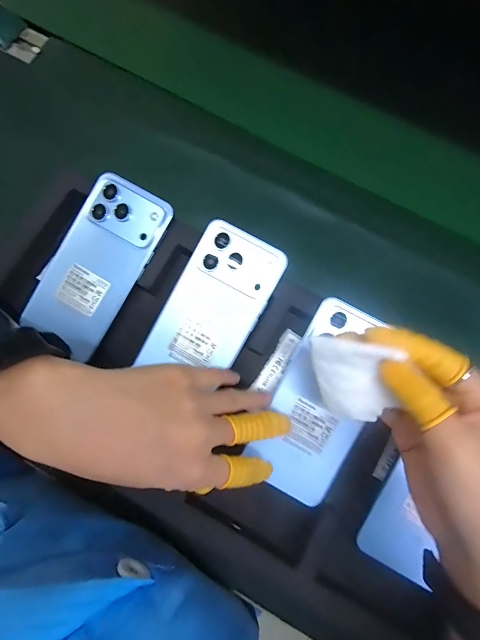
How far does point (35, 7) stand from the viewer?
1.452ft

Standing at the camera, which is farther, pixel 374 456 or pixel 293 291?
pixel 293 291

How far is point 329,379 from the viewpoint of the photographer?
8.17 inches

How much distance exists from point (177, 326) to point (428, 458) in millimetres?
203

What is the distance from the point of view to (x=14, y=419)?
0.542ft

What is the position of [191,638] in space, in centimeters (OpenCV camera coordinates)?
(-2.8, 18.5, 19.0)

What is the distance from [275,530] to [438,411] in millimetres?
175

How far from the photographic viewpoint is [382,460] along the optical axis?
0.285 meters

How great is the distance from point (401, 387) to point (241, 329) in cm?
13.8

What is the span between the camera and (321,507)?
269mm

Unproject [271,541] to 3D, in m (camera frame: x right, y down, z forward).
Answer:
(0.025, 0.176, 0.259)

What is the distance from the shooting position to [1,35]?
37.4 centimetres

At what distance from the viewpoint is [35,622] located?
13.6cm

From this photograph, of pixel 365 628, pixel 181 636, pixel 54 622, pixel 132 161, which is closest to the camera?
pixel 54 622

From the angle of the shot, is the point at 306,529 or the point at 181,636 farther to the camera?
the point at 306,529

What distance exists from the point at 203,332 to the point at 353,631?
0.265m

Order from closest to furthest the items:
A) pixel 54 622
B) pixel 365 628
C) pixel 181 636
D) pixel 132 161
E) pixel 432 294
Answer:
pixel 54 622 < pixel 181 636 < pixel 365 628 < pixel 432 294 < pixel 132 161

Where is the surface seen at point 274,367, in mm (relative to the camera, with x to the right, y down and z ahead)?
(31, 43, 297)

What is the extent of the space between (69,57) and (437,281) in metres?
0.458

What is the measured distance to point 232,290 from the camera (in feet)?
0.923

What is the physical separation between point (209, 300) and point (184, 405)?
0.378ft

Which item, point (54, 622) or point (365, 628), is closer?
point (54, 622)

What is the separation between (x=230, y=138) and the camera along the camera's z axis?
1.132 feet
